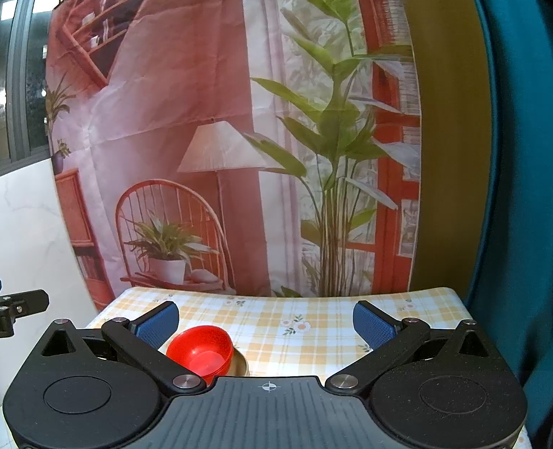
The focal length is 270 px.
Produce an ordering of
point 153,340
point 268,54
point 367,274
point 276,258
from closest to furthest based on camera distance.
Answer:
1. point 153,340
2. point 268,54
3. point 367,274
4. point 276,258

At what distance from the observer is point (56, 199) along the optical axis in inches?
36.17

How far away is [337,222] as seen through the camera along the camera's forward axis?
660 millimetres

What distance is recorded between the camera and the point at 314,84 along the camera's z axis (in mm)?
559

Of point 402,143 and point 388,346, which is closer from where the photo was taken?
point 388,346

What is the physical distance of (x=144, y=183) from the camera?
734 millimetres

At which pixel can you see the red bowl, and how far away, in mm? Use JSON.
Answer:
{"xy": [202, 350], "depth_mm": 449}

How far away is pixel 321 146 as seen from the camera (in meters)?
0.608

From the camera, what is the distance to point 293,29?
20.33 inches

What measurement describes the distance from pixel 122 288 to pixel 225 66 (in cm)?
87.8

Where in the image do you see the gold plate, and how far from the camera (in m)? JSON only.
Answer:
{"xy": [239, 364], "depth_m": 0.412}

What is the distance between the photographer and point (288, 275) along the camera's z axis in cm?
74.9

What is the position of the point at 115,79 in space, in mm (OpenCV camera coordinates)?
(-492, -460, 633)

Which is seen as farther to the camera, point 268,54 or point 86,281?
point 86,281

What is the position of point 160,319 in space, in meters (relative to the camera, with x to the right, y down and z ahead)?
(-0.050, 0.041, 0.103)

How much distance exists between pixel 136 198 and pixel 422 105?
842mm

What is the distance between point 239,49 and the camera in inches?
21.89

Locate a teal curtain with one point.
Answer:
[522, 204]

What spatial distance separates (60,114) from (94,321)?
0.772 m

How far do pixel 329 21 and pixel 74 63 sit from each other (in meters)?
0.865
